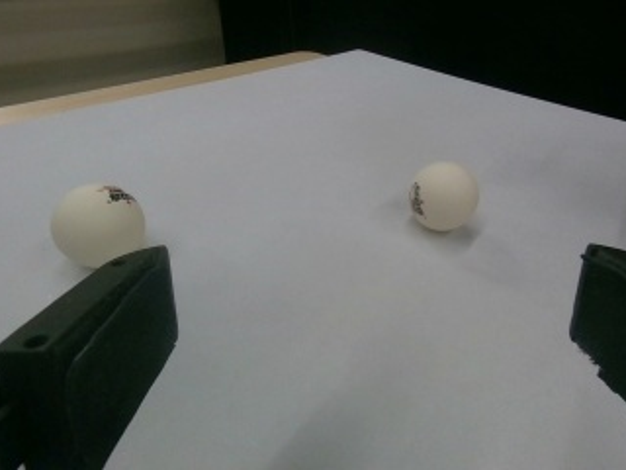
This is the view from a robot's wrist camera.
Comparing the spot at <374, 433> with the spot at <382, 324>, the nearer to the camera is the spot at <374, 433>.
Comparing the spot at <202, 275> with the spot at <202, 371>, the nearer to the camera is the spot at <202, 371>.
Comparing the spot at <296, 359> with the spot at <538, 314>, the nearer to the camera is the spot at <296, 359>.
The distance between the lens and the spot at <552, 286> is two hundred eighteen millimetres.
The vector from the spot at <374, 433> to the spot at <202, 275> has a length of one hundred ten millimetres.
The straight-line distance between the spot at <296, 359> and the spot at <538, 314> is one hundred twenty millimetres.
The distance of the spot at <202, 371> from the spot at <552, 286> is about one hundred seventy-eight millimetres.
